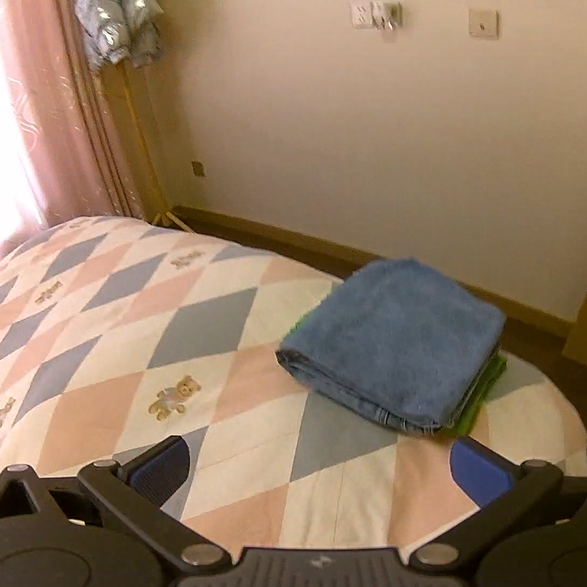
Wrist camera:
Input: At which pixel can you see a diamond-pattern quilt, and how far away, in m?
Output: x=75, y=349, 0.565 m
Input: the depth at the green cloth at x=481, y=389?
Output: About 0.469 m
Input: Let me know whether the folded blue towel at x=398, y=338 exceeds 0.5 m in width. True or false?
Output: False
